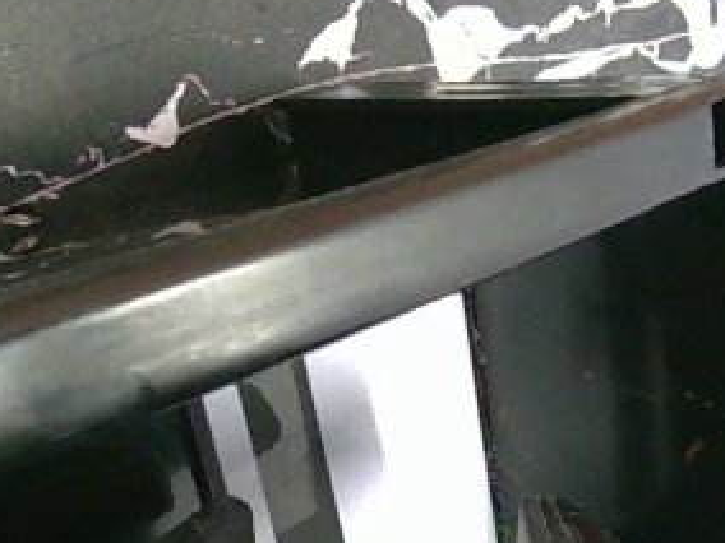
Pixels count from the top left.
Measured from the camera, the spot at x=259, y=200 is 16.3 centimetres away.
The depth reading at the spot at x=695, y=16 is 22.9 centimetres.
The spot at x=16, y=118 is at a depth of 13.8 centimetres.
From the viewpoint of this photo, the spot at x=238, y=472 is 15.8 centimetres away.
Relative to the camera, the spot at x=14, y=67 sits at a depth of 13.8 centimetres.
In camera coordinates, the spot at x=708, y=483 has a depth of 15.3 centimetres.
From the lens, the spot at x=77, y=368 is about 6.3 centimetres away.
